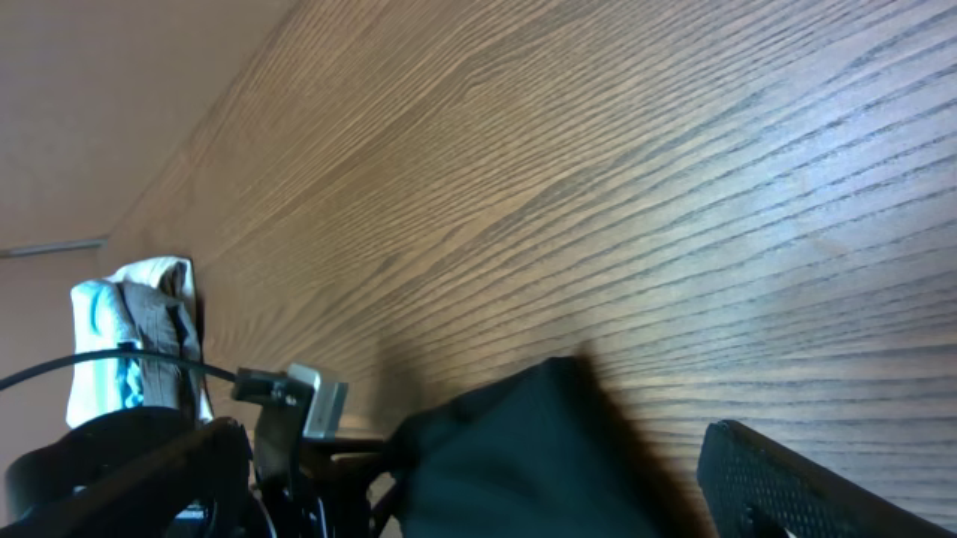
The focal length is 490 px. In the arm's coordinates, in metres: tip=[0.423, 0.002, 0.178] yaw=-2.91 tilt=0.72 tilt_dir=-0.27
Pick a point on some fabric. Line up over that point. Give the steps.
Fabric: pixel (516, 465)
Spot straight below the gripper: (705, 307)
Error right in the image ≈ -0.092 m
Error up in the image ≈ -0.102 m
Image right, in the arm's axes = (cos(yaw), sin(yaw)) = (cos(-2.91), sin(-2.91)) = (-0.973, -0.230)
Image up, in the arm's axes = (-sin(yaw), cos(yaw)) = (0.230, -0.973)
Move = error right × image right + error up × image up = -0.092 × (-0.973, -0.230) + (-0.102) × (0.230, -0.973) = (0.066, 0.120) m
Goal = tip + move = (0.423, 0.002) + (0.066, 0.120) = (0.489, 0.122) m
Distance to move = √(0.066² + 0.120²) = 0.137 m
Already lined up (within 0.02 m)? 0.137 ≥ 0.02, so no
